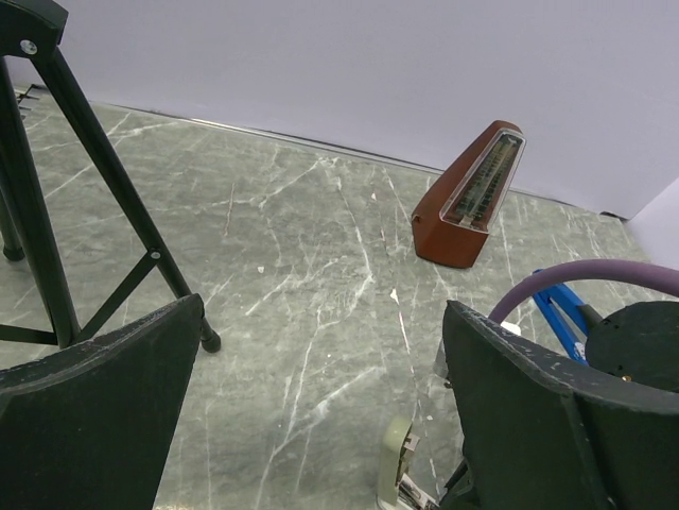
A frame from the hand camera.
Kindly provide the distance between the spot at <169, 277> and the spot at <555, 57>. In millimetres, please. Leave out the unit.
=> 672
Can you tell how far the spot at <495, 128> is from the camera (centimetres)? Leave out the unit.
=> 51.8
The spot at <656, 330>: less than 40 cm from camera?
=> Yes.
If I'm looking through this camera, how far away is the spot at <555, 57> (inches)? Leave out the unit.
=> 25.8
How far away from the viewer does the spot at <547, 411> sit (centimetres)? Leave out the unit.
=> 7.2
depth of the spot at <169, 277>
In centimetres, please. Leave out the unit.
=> 32.0
